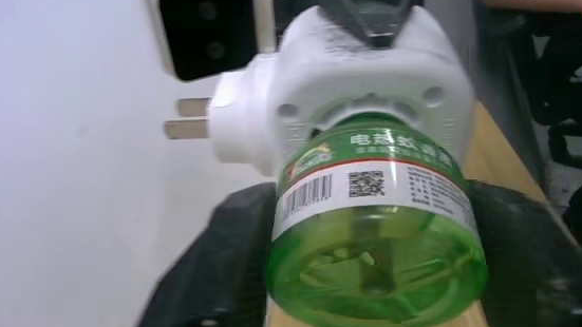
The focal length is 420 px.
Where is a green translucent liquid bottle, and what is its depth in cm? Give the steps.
Position in the image: (332, 276)
Edge pixels: (275, 225), (474, 225)
Span in pixels = 474 - 275 = 199 px
True span: about 3.6 cm
Depth = focal length * true span / span in pixels = 420 * 3.6 / 199 = 7.6 cm
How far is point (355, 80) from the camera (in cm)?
9.6
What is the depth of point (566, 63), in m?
0.854
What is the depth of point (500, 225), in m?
0.074
